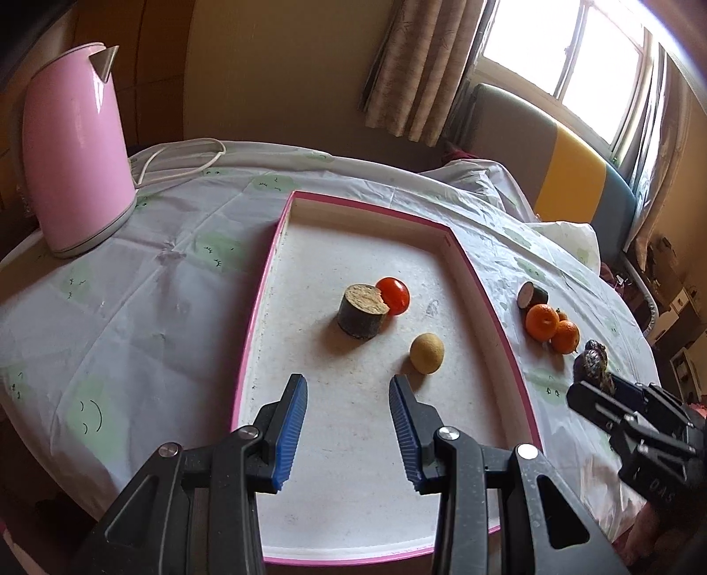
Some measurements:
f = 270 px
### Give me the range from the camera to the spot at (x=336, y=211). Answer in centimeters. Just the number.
28.1

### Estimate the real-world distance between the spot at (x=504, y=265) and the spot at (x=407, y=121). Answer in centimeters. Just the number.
85.6

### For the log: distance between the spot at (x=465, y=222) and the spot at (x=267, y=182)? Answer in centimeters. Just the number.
29.9

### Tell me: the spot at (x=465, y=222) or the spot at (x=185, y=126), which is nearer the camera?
spot at (x=465, y=222)

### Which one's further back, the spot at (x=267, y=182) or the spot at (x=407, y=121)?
spot at (x=407, y=121)

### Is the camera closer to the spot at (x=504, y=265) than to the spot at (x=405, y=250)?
no

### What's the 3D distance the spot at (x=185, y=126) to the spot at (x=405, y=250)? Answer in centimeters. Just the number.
167.1

